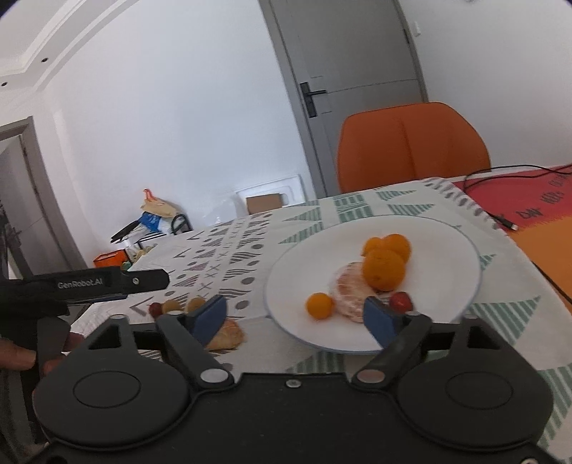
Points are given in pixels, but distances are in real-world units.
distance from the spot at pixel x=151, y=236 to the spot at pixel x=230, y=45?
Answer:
They're about 1.51 meters apart.
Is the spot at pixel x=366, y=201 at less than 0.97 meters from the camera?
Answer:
Yes
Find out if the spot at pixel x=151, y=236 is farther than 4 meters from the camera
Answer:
No
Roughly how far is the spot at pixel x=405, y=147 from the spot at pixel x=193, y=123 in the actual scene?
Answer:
Looks like 1.48 meters.
